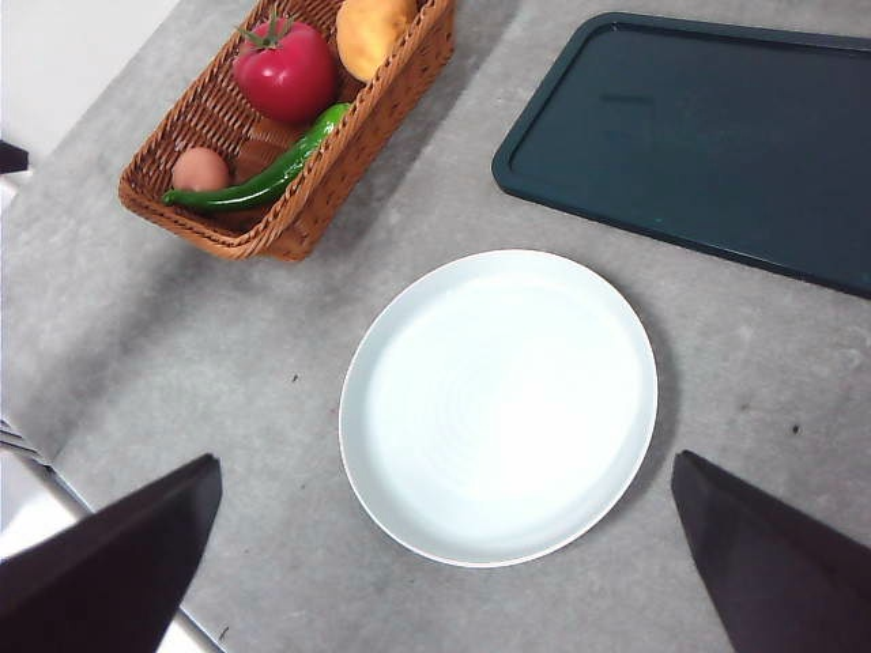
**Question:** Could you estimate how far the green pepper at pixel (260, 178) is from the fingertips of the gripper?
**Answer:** 39.4 cm

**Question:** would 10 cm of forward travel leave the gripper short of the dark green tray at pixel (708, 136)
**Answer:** yes

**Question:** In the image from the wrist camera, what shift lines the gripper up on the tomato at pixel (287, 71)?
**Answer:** 12.3 cm left; 8.2 cm up

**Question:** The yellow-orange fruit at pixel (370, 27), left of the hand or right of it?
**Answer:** left

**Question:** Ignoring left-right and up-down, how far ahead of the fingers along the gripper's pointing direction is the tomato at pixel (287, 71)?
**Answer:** 41.3 cm

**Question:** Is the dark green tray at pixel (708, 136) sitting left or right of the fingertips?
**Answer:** right

